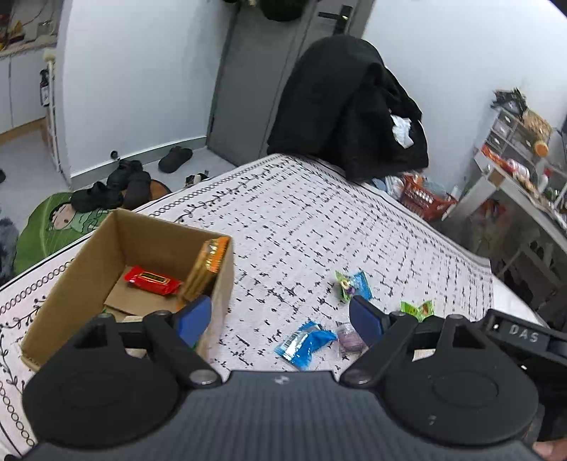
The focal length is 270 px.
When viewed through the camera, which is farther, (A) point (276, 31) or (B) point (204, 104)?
(B) point (204, 104)

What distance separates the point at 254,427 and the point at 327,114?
627 mm

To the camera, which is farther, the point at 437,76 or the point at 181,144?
the point at 181,144

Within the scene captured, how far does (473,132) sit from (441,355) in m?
1.048

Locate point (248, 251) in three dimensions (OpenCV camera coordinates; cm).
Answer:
(-4.8, 2.2, 39.1)

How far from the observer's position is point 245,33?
111.1 centimetres

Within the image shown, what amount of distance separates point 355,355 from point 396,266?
0.211 m

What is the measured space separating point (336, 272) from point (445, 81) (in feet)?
2.972

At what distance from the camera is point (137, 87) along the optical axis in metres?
0.984

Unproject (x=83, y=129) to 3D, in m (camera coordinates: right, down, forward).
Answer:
(-0.903, -0.490, 0.878)

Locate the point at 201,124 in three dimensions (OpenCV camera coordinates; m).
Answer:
(-0.492, -0.696, 1.483)

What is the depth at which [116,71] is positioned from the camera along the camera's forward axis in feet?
2.743

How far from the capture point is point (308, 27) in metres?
0.930

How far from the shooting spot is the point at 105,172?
42.91 inches

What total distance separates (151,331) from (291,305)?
10.68 inches

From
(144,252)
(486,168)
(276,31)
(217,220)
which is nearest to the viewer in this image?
(144,252)

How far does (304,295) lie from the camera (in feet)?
1.165

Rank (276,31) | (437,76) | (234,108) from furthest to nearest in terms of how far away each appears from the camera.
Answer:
(234,108)
(276,31)
(437,76)

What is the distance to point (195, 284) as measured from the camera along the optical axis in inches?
10.25

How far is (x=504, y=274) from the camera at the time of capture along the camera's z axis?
726mm

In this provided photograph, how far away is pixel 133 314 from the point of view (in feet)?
0.864

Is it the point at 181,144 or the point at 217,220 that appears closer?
the point at 217,220

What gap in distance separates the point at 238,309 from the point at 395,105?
0.713m
